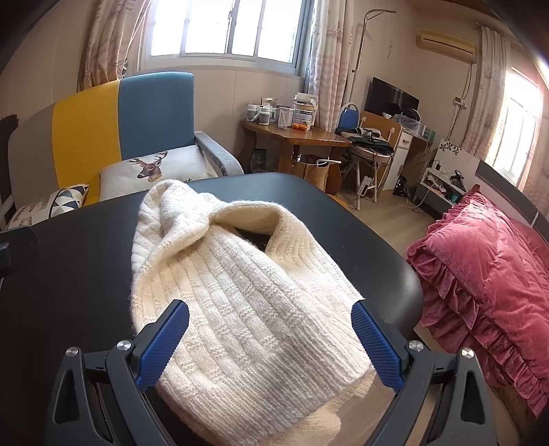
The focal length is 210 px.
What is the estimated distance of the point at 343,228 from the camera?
1.412 feet

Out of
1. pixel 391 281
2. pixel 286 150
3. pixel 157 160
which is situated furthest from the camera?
pixel 286 150

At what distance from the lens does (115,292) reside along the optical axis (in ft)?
0.734

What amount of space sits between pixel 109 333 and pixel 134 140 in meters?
0.937

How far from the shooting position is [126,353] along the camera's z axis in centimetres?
6.1

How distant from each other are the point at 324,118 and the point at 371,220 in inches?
34.47

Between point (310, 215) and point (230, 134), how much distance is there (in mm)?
1131

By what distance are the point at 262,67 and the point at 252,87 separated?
20.5 cm

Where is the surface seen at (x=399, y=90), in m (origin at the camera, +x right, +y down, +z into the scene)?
(1.393, -1.610, 1.538)

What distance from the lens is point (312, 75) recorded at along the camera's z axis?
1154 mm

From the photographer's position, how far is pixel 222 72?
100.9 centimetres

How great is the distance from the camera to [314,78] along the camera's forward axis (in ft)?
3.768

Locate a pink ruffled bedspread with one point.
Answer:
[487,261]

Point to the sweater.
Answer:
[240,292]

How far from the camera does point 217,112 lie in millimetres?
1157

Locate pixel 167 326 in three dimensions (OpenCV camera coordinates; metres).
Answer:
(-0.050, 0.042, 0.087)

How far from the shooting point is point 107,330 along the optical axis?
7.06 inches

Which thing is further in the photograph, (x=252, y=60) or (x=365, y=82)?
(x=365, y=82)

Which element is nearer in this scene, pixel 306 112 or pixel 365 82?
pixel 306 112
